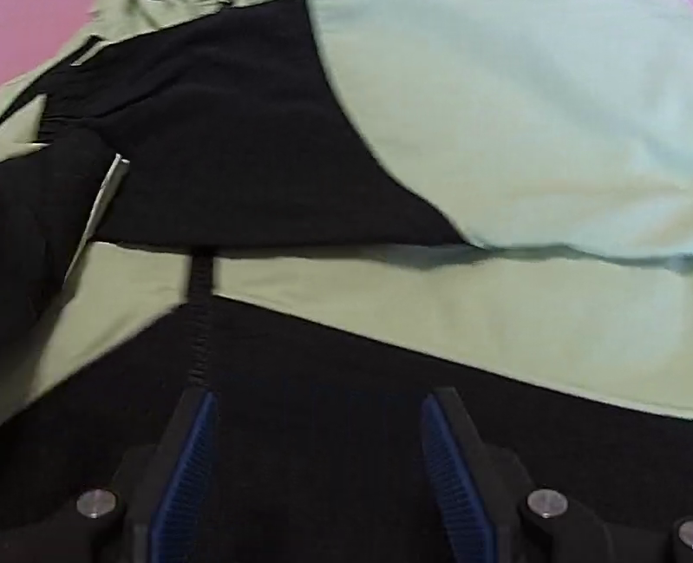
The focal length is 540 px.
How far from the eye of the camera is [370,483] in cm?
16.7

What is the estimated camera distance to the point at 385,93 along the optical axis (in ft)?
0.882

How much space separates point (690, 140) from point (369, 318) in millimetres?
180

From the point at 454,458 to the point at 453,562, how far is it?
7.9 cm

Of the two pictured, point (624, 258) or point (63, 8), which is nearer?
point (624, 258)

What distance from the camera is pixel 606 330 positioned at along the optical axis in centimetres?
18.4

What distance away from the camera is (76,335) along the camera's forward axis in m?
0.217

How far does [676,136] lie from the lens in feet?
0.713

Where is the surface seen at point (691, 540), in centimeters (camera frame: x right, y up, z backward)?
(5.6, -4.2, -6.5)

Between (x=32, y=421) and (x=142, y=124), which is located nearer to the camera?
(x=32, y=421)

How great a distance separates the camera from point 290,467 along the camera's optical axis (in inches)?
6.84

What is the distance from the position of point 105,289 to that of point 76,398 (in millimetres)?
54

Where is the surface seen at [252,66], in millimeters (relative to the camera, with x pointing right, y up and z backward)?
(-52, 121, -281)

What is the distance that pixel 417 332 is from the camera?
0.196 m

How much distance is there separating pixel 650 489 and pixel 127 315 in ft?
0.715

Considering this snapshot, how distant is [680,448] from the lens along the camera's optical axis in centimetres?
15.3

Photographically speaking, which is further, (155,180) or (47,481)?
(155,180)

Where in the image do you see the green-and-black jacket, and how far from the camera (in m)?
[535, 117], 0.244 m
